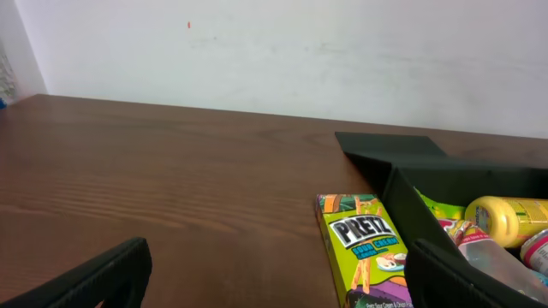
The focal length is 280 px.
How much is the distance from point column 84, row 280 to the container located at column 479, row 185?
406mm.

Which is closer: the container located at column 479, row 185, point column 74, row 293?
Point column 74, row 293.

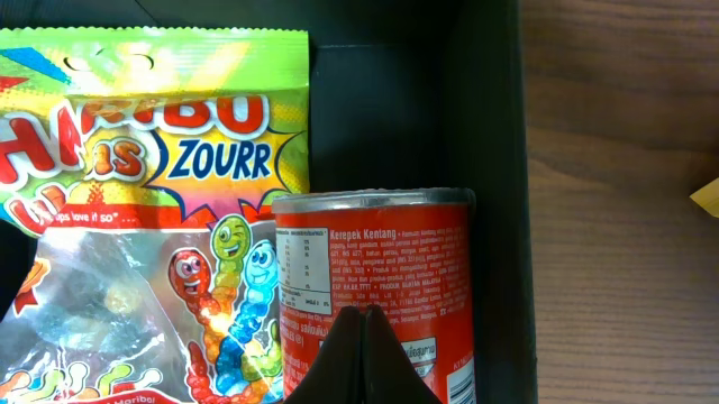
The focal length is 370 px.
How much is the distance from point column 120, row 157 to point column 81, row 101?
34mm.

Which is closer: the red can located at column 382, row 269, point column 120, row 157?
The red can located at column 382, row 269.

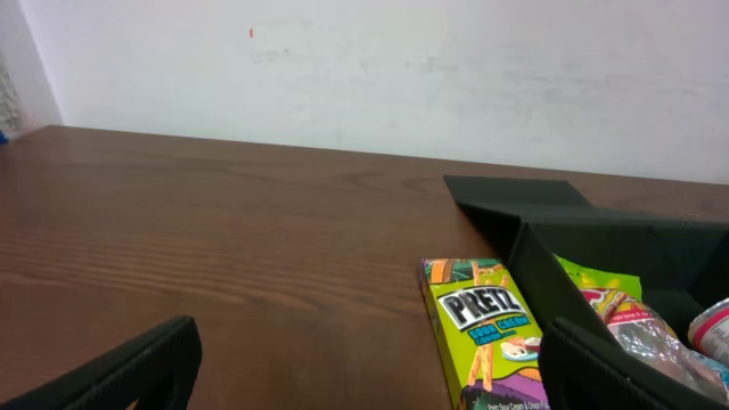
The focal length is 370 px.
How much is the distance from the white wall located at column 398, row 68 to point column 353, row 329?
409mm.

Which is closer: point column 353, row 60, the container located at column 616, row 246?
The container located at column 616, row 246.

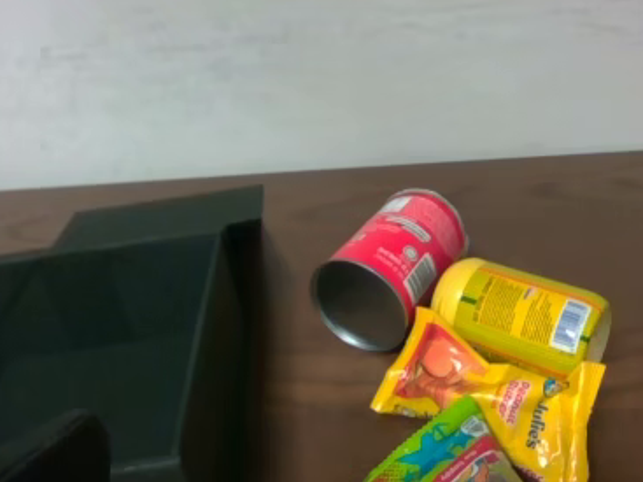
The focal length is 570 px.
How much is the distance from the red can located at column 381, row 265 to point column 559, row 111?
337mm.

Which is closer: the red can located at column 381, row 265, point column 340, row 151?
The red can located at column 381, row 265.

